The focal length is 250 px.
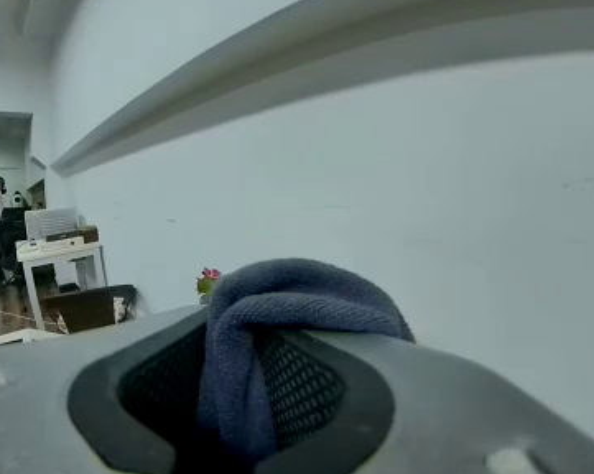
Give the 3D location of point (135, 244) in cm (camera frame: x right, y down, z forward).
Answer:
(-84.4, 6.8, 115.2)

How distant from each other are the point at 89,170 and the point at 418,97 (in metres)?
2.011

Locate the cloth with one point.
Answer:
(237, 366)

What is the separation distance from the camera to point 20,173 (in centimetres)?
331.1

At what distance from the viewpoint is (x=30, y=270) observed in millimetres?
1016

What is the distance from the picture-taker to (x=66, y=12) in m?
1.093

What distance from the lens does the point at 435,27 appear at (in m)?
0.398

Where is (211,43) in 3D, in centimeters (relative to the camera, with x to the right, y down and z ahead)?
(-19.8, -48.2, 47.7)

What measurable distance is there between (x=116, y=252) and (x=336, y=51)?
1.592 m

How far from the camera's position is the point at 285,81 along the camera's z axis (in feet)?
1.930

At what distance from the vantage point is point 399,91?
478 mm

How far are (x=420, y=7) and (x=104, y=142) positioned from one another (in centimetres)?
170.4

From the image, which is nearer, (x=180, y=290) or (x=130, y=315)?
(x=180, y=290)

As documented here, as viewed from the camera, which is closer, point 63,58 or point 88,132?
point 88,132

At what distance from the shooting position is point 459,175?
47.0 cm

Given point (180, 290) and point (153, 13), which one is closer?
point (153, 13)

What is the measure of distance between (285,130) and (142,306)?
1.269 metres

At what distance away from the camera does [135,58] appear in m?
0.643
